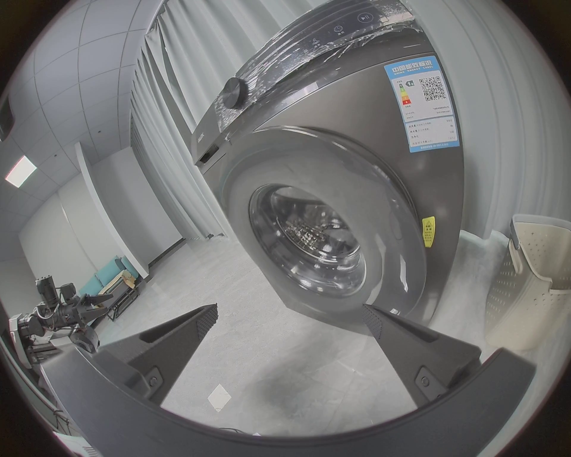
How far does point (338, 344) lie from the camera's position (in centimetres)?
49.8

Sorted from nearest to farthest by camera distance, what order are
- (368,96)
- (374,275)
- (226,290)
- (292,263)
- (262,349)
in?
(368,96)
(374,275)
(292,263)
(262,349)
(226,290)

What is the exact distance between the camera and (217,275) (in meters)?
1.440

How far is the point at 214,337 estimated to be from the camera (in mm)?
750

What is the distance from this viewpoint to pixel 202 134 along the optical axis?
35.8 cm

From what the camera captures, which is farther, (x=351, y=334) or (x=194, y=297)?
(x=194, y=297)

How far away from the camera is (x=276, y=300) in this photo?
0.857m

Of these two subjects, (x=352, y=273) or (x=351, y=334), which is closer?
(x=352, y=273)

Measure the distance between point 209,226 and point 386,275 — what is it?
2330 millimetres

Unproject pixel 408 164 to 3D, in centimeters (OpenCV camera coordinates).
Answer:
(16.5, -8.6, 16.4)

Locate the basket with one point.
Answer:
[534, 280]

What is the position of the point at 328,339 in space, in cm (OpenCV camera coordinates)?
(17.6, 45.8, 53.8)

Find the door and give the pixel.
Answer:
[322,238]

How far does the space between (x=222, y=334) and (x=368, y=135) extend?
1071mm

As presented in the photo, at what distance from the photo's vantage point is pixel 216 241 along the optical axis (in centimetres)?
243.8

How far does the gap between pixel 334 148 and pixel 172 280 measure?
2.467 m

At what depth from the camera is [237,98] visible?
0.719 feet

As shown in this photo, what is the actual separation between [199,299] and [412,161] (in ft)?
5.069

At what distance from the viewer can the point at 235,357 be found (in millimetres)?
597
